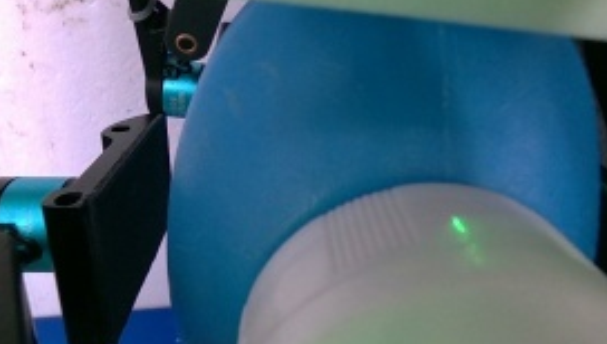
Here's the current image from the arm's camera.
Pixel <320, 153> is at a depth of 7.4 cm.
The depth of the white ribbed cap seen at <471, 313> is 5.4 cm.
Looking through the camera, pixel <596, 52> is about 35.6 cm away.
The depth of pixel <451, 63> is 7.4 cm.
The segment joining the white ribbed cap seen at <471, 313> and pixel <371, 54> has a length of 3.9 cm.
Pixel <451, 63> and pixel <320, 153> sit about 2.4 cm from each other.
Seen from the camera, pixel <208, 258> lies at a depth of 8.0 cm.
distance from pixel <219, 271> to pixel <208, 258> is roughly 0.3 cm
